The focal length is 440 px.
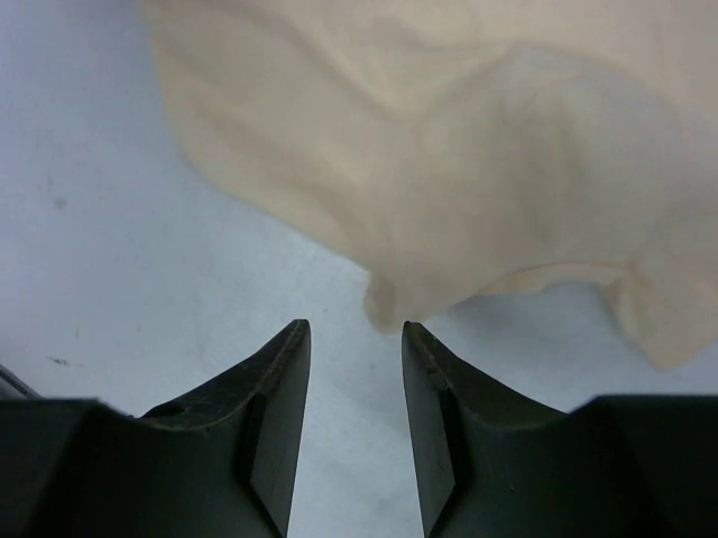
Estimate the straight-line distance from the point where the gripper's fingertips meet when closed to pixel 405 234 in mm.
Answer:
67

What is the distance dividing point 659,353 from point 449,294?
0.09 meters

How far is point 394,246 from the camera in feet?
0.67

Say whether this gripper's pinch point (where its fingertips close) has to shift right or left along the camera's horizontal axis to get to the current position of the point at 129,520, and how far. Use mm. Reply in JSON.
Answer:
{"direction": "left", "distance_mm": 18}

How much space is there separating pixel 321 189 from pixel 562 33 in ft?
0.38

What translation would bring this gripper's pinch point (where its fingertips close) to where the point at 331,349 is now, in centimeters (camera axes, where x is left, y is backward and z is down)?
(1.0, -7.9, 2.3)

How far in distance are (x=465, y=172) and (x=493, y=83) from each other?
0.04 metres

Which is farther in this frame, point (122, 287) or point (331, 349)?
point (122, 287)

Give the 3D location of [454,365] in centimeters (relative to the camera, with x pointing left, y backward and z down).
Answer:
(-2.2, -10.1, 2.2)

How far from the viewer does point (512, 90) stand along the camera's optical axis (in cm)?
17.4

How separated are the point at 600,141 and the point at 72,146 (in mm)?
258

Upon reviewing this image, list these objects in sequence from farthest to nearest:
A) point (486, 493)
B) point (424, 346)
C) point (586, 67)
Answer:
point (586, 67) > point (424, 346) > point (486, 493)

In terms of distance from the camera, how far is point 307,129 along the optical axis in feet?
0.66

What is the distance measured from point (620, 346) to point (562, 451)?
0.591 ft

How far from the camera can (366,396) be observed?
230 millimetres

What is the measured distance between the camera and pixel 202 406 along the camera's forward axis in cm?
7.7

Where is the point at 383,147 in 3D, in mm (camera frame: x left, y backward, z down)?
(-12, -194, -53)

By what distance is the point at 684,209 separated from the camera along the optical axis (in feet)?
0.56

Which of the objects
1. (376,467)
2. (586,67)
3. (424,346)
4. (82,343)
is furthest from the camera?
(82,343)

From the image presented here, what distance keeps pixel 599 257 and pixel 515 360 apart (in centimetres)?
5.9

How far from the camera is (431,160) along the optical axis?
7.48 inches

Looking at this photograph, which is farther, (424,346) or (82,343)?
(82,343)

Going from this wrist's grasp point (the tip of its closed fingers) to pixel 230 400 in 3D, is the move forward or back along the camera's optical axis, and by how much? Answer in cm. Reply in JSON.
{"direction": "back", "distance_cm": 6.8}

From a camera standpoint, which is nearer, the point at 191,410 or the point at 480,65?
the point at 191,410

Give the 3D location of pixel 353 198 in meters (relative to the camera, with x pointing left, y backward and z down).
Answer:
(0.001, -0.203, -0.032)

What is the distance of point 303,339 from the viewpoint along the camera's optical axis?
128mm

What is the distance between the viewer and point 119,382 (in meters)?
0.28
